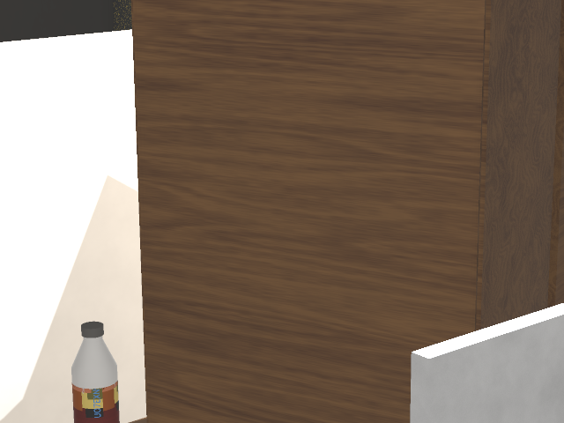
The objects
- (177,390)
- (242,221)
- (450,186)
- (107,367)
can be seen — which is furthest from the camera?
(107,367)

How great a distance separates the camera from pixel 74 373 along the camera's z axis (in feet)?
5.775

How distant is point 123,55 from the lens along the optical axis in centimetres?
203.7

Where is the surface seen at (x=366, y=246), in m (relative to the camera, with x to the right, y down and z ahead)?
(0.089, 0.037, 1.391)

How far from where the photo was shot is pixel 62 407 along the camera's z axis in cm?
209.2

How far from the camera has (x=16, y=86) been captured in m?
1.931

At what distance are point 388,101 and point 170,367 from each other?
1.440 ft

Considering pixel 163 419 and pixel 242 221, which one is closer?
pixel 242 221

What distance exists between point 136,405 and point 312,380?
784 mm

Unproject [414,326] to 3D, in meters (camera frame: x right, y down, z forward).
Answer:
(0.140, 0.121, 1.385)

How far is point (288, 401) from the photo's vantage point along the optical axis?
1.485m

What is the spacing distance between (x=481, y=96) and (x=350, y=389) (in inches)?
14.38

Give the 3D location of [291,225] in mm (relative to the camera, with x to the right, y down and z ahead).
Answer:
(10, 15, 1430)

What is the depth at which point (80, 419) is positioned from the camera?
5.810 feet

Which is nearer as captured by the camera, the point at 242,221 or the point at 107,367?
the point at 242,221

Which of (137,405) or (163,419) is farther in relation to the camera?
(137,405)

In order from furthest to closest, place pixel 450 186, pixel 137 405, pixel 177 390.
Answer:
1. pixel 137 405
2. pixel 177 390
3. pixel 450 186

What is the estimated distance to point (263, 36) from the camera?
139.3 cm

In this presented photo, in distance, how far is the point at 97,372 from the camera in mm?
1750

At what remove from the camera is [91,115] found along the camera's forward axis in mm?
2021

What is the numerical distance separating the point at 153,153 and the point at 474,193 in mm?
387

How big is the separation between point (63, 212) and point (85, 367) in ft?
1.145

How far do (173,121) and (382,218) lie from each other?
0.892 ft
